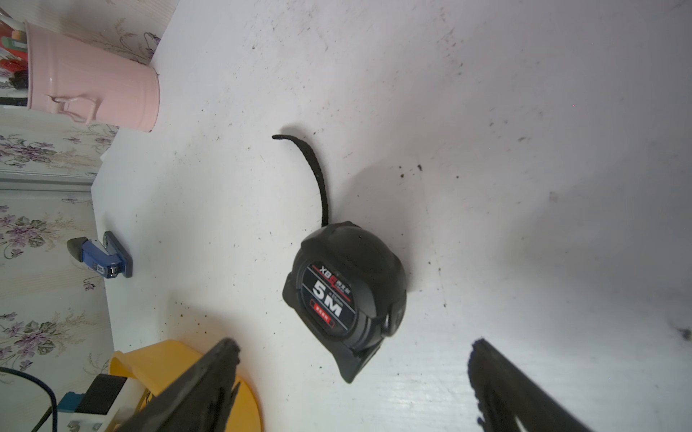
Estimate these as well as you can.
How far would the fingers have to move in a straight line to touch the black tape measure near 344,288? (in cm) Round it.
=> 3
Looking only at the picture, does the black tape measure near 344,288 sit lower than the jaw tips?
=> no
